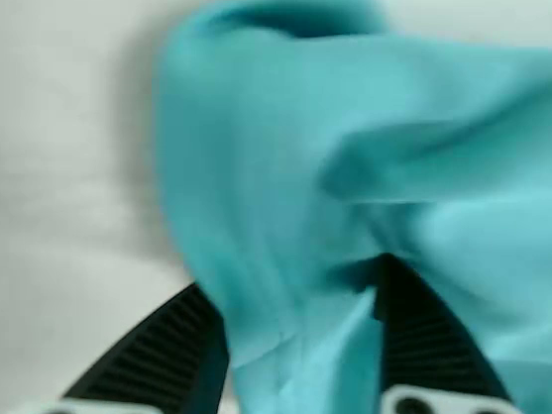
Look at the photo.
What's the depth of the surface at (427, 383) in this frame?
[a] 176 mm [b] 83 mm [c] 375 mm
[b] 83 mm
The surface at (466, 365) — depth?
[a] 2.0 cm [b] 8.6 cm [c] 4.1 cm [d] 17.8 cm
[b] 8.6 cm
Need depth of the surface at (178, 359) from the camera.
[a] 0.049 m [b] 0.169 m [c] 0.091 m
[c] 0.091 m
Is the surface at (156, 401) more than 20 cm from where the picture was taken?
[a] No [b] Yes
[a] No
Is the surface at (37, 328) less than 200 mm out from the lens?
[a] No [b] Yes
[b] Yes
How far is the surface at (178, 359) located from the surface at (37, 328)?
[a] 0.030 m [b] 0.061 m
[b] 0.061 m
